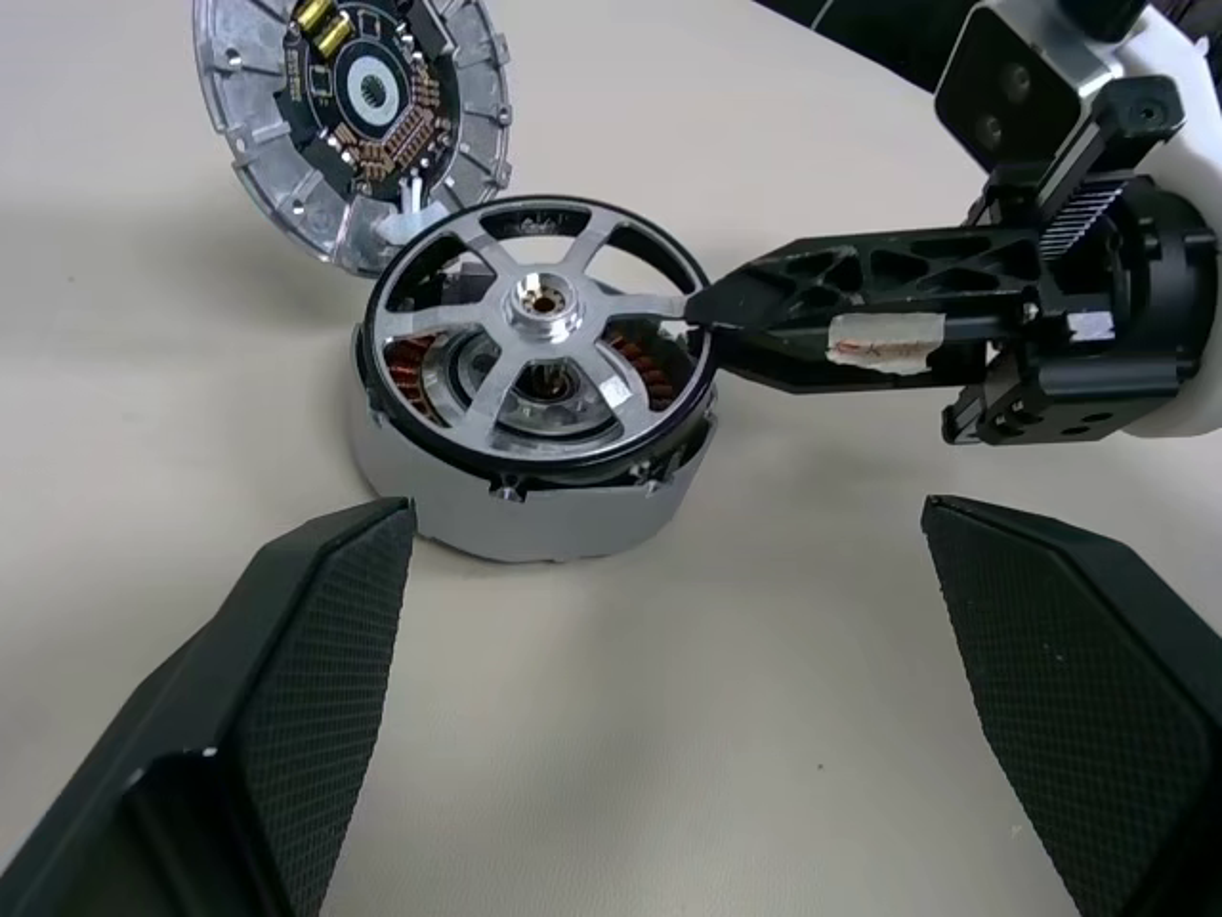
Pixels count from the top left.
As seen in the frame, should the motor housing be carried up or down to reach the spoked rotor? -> Up.
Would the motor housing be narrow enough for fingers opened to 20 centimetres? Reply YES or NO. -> YES.
